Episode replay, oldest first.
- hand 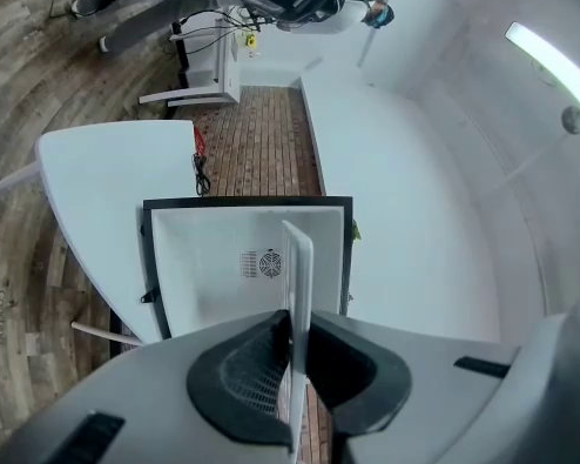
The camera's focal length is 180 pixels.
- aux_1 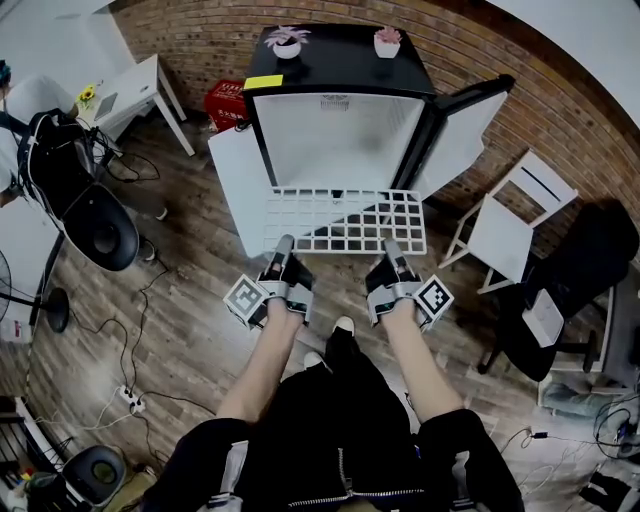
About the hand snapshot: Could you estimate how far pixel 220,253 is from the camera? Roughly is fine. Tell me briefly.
It's roughly 553mm from the lens.

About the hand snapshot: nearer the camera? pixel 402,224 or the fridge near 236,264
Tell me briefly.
The fridge near 236,264 is nearer.

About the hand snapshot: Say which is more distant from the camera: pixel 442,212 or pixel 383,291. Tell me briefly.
Pixel 442,212, it's more distant.

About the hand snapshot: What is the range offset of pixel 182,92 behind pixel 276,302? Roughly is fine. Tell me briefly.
Roughly 405mm.

